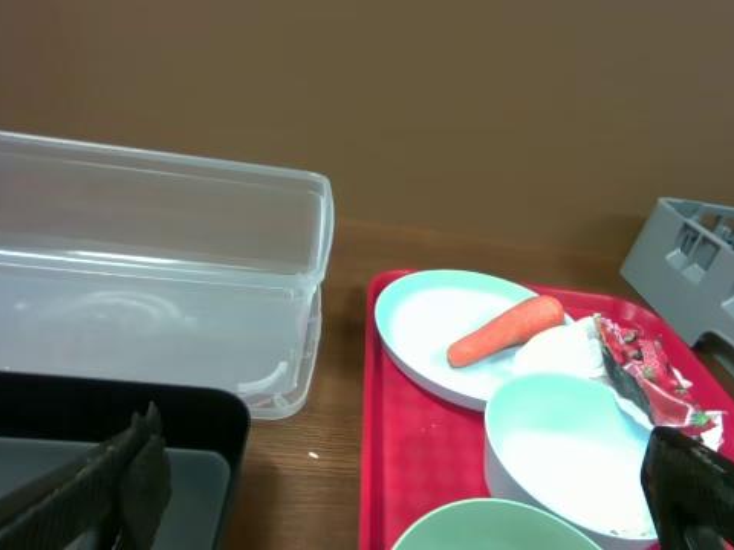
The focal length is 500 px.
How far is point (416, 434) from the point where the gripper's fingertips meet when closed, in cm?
24.3

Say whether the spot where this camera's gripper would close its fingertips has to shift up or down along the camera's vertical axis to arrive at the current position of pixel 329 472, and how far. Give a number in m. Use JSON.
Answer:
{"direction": "down", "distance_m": 0.083}

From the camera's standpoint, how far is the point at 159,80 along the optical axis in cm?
54.6

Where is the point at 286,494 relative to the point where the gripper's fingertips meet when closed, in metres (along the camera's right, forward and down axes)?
(-0.051, 0.185, 0.088)

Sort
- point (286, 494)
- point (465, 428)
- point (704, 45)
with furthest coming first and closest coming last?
point (704, 45) > point (465, 428) > point (286, 494)

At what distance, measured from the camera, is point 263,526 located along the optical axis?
10.34 inches

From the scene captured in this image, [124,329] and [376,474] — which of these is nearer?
[376,474]

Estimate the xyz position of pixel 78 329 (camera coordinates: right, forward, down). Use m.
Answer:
(-0.194, 0.349, 0.037)

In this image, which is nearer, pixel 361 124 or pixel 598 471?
pixel 598 471

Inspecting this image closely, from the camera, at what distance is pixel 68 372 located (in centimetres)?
33.8

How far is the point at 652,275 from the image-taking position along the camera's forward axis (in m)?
0.536

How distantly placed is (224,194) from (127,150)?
0.080 metres

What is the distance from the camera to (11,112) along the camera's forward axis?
565 mm

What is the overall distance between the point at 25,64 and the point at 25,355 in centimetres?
36.4

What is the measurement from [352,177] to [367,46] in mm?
147

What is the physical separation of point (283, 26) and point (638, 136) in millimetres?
420

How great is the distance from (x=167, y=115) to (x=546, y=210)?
1.509ft

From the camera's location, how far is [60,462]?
27.9cm

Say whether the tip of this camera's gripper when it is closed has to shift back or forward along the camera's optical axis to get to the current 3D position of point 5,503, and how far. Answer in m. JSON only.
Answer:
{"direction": "back", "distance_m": 0.027}

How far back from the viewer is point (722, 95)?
537mm

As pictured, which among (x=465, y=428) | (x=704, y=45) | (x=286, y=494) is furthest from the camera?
(x=704, y=45)

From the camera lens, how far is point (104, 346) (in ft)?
1.141

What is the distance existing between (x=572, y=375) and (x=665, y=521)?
288 millimetres

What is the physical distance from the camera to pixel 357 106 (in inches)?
21.89

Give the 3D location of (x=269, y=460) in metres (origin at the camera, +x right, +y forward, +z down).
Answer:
(-0.057, 0.298, 0.110)

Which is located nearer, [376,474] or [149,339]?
[376,474]

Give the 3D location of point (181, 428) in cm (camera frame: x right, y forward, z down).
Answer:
(-10.5, 29.0, 8.7)
